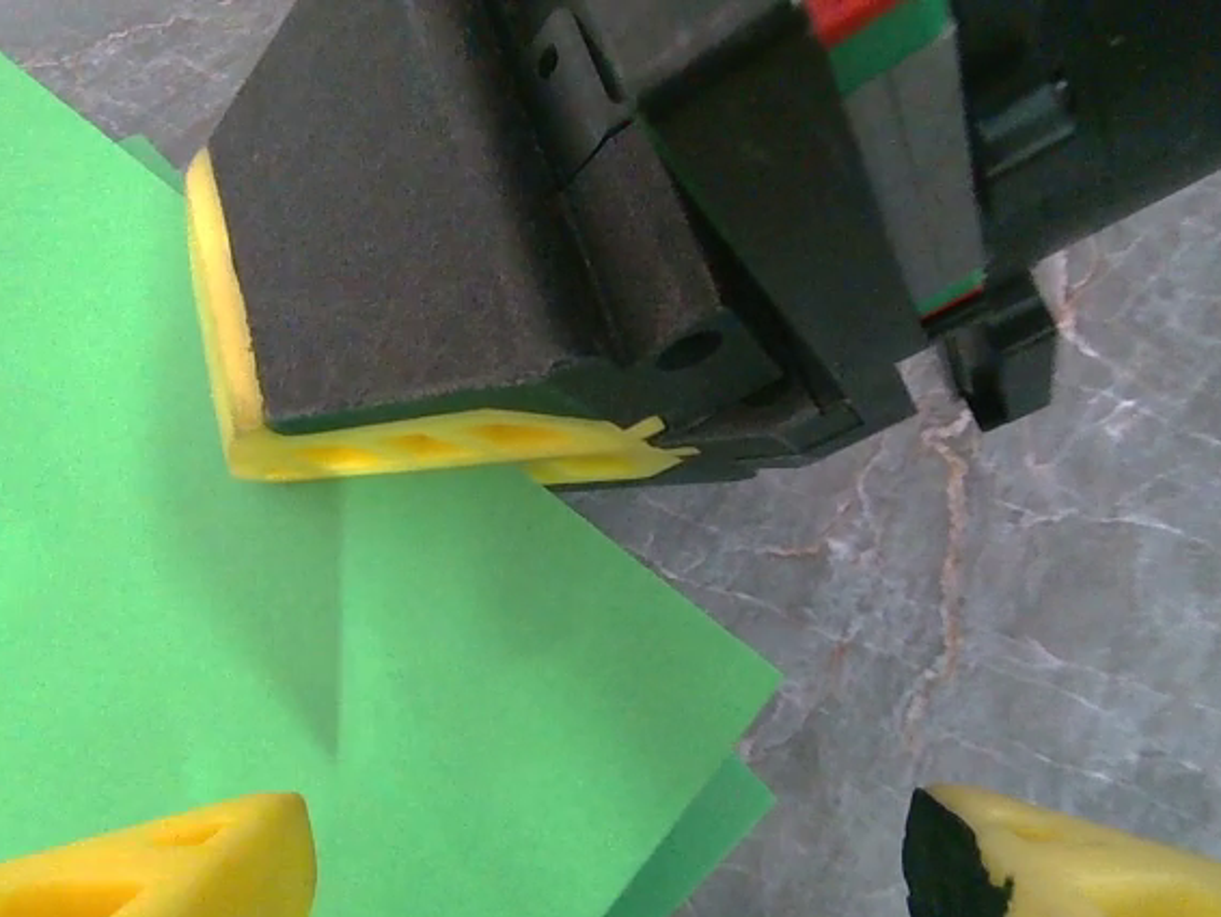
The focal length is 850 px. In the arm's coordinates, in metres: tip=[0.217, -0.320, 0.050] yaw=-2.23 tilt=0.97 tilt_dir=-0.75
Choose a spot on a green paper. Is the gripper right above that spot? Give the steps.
Green paper: pixel (734, 799)
Where the gripper would land: (588, 854)
Offset right in the image ~ 0.024 m
Offset up in the image ~ 0.011 m
Image right, in the arm's axes = (cos(yaw), sin(yaw)) = (cos(-2.23), sin(-2.23)) = (-0.612, -0.790)
Image up, in the arm's axes = (-sin(yaw), cos(yaw)) = (0.790, -0.612)
Move = offset right * image right + offset up * image up = 0.024 * (-0.612, -0.790) + 0.011 * (0.790, -0.612) = (-0.006, -0.026) m
Goal = tip + move = (0.217, -0.320) + (-0.006, -0.026) = (0.211, -0.346) m
Distance to move = sqrt((-0.006)**2 + (-0.026)**2) = 0.027 m
Lined up (within 0.02 m)? 0.027 >= 0.02, so no
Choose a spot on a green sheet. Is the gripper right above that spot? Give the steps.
Green sheet: pixel (154, 635)
Where the gripper would land: (588, 854)
Offset right in the image ~ -0.062 m
Offset up in the image ~ 0.030 m
Image right, in the arm's axes = (cos(yaw), sin(yaw)) = (cos(-2.23), sin(-2.23)) = (-0.612, -0.790)
Image up, in the arm's axes = (-sin(yaw), cos(yaw)) = (0.790, -0.612)
Move = offset right * image right + offset up * image up = -0.062 * (-0.612, -0.790) + 0.030 * (0.790, -0.612) = (0.062, 0.031) m
Goal = tip + move = (0.217, -0.320) + (0.062, 0.031) = (0.279, -0.289) m
Distance to move = sqrt(0.062**2 + 0.031**2) = 0.069 m
Lined up (within 0.02 m)? 0.069 >= 0.02, so no
